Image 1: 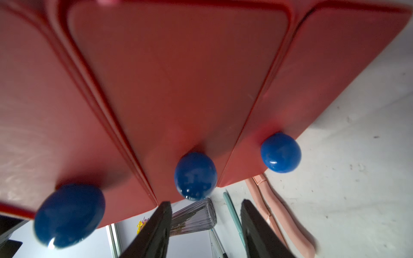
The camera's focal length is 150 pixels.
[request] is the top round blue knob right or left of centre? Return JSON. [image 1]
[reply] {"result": "right"}
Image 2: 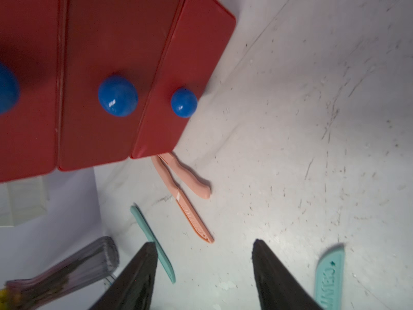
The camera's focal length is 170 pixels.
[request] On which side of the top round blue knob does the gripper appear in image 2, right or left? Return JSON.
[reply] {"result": "right"}
